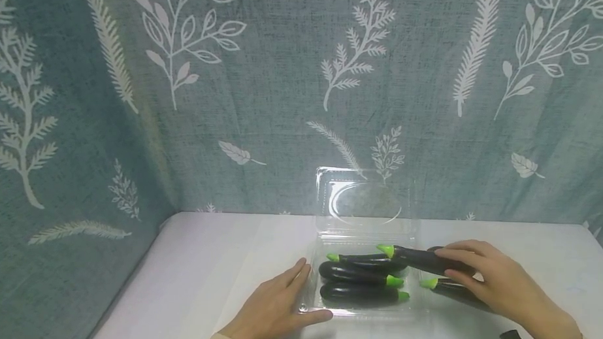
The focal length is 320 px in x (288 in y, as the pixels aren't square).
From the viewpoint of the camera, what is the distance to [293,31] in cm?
58.5

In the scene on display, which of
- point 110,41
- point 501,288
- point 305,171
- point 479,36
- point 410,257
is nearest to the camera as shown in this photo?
point 501,288

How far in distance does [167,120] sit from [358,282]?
20.27 inches

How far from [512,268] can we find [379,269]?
256mm

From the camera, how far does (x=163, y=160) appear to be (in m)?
0.737

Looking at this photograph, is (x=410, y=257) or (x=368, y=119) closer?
(x=410, y=257)

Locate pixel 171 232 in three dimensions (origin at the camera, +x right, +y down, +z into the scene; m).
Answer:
(-0.285, 0.159, 0.755)

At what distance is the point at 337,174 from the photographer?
2.318ft

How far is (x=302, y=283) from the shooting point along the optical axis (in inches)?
20.68

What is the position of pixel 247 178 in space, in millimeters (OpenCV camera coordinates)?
(-118, 23, 744)

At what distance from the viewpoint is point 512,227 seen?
0.678 meters

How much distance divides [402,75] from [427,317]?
1.610 ft

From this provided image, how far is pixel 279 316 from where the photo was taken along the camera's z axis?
45.2 cm

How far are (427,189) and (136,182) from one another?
1.946ft

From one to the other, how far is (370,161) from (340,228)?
185 mm

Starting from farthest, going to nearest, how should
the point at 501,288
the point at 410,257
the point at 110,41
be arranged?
the point at 110,41
the point at 410,257
the point at 501,288

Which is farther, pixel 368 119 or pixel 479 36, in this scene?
pixel 368 119

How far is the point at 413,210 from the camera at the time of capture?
27.54 inches

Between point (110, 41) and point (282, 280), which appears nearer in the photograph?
point (282, 280)

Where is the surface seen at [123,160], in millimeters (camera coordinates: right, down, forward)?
(-306, -14, 623)

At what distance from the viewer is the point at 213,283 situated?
623mm

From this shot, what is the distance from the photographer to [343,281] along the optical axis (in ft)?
1.904

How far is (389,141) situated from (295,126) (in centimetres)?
20.0
